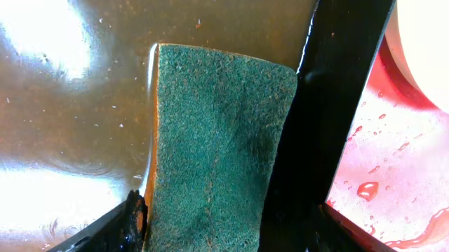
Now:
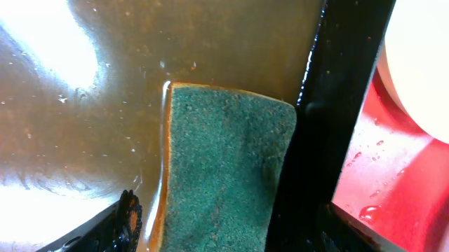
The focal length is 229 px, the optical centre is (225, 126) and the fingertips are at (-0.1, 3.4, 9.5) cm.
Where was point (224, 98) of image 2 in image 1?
[217, 59]
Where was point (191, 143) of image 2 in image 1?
[182, 108]
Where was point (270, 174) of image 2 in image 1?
[267, 144]
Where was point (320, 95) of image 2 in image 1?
[323, 61]
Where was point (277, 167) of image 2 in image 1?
[275, 136]
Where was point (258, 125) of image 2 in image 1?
[255, 90]
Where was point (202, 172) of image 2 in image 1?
[193, 142]
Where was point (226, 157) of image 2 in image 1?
[220, 126]
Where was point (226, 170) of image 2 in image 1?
[220, 140]
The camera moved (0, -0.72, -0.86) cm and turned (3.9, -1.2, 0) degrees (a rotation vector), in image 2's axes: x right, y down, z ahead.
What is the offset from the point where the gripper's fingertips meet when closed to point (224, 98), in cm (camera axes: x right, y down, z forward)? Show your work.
Same point in image 1: (217, 59)
Lens distortion: small
Corrected for the turn = (217, 59) rotated by (-3.9, 1.2, 0) degrees = (222, 76)
Parallax in y = 76 - 98 = -22 px
Pixels from centre = 76 - 126 = -50 px
Depth = (focal length × move down - pixels from centre × move ahead) / parallax = (229 × (-0.72) - (-50) × (-0.86)) / (-22) = (-164.88 - 43) / (-22) = -207.88 / (-22) = 9.4 cm
Right of the camera = (x - centre x) × depth / focal length = (224 - 225) × 9.4 / 229 = 0.0 cm
Down from the camera = (y - centre y) × depth / focal length = (98 - 126) × 9.4 / 229 = -1.1 cm
Offset = (right, down, depth) - fingertips = (0.0, -1.1, 9.4) - (-0.1, 3.4, 9.5) = (0.1, -4.5, -0.1) cm
If I closed now, would that point be between the fingertips? no
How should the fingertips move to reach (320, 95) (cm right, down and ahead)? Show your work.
Same point in image 1: (323, 61)
Lens distortion: small
Corrected for the turn = (323, 61) rotated by (-3.9, 1.2, 0) degrees = (327, 77)
Parallax in y = 77 - 95 = -18 px
Pixels from centre = 77 - 126 = -49 px
Depth = (focal length × move down - pixels from centre × move ahead) / parallax = (229 × (-0.72) - (-49) × (-0.86)) / (-18) = (-164.88 - 42.14) / (-18) = -207.02 / (-18) = 11.5 cm
Right of the camera = (x - centre x) × depth / focal length = (320 - 225) × 11.5 / 229 = 4.8 cm
Down from the camera = (y - centre y) × depth / focal length = (95 - 126) × 11.5 / 229 = -1.6 cm
Offset = (right, down, depth) - fingertips = (4.8, -1.6, 11.5) - (-0.1, 3.4, 9.5) = (4.9, -5.0, 2.0) cm
If I closed now, would that point be between the fingertips? no
